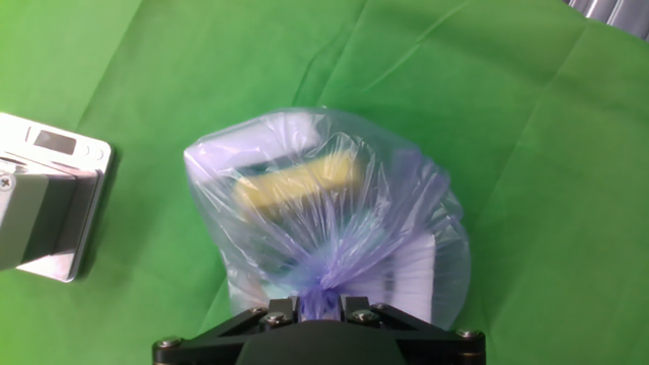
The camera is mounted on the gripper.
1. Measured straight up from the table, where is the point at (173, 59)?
0 cm
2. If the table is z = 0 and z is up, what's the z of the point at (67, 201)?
2 cm
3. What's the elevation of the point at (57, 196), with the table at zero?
4 cm
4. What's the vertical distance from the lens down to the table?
42 cm
